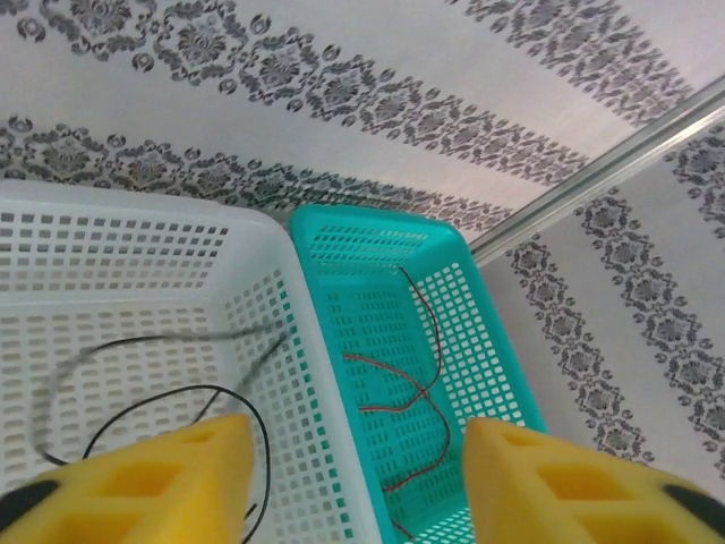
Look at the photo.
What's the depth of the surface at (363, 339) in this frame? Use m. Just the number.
0.528
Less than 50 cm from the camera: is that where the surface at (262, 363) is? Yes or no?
yes
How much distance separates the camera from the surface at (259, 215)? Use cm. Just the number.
38.1
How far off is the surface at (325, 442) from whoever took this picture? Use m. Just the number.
0.342
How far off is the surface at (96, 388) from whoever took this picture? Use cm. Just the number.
33.6
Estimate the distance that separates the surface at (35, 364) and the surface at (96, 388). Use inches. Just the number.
1.7
